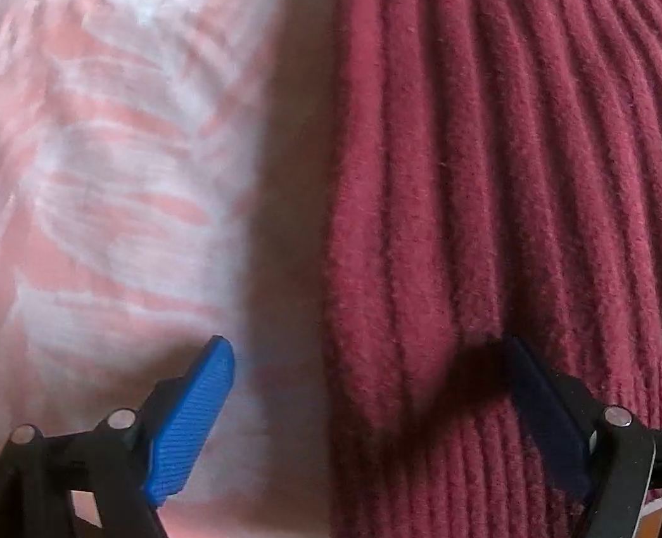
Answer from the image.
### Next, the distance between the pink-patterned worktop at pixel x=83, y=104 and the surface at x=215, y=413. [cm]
Looks like 15.2 cm.

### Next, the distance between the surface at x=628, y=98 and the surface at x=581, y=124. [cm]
Looks like 3.6 cm.

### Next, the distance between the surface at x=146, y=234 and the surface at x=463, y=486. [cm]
Looks like 13.6 cm.

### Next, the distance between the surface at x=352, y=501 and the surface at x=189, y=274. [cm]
Looks like 9.1 cm.

